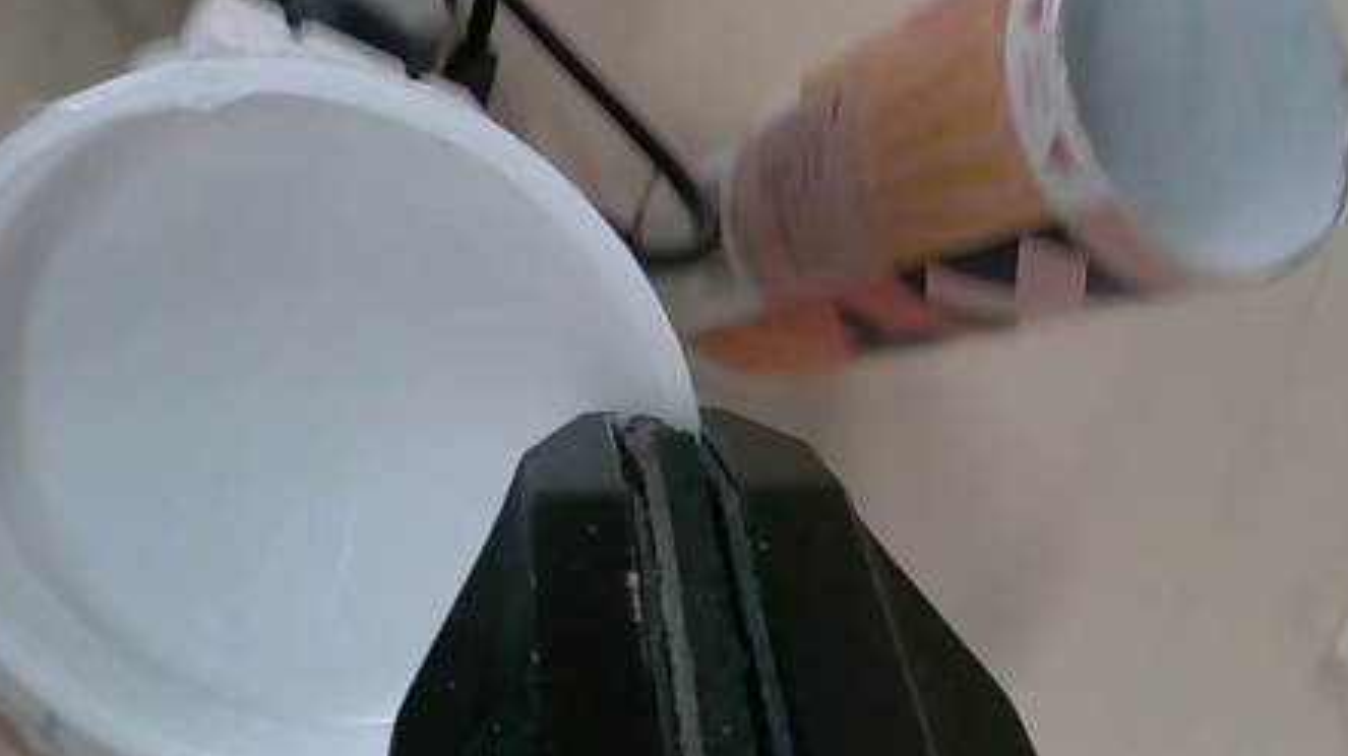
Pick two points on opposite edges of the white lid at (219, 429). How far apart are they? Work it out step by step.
Physical size ≈ 6.0 cm
Endpoints: (10, 679), (482, 116)
Size in pixels = √((482 − 10)² + (679 − 116)²) = 735 px
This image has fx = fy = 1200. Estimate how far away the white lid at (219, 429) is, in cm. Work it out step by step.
Distance from the camera = focal length × physical size / size in pixels = 1200 × 6.0 / 735 = 9.8 cm
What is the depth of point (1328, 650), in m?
0.398
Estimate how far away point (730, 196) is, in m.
0.262
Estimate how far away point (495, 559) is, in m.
0.073
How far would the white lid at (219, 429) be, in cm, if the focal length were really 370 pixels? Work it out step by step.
Distance from the camera = focal length × physical size / size in pixels = 370 × 6.0 / 735 = 3.0 cm
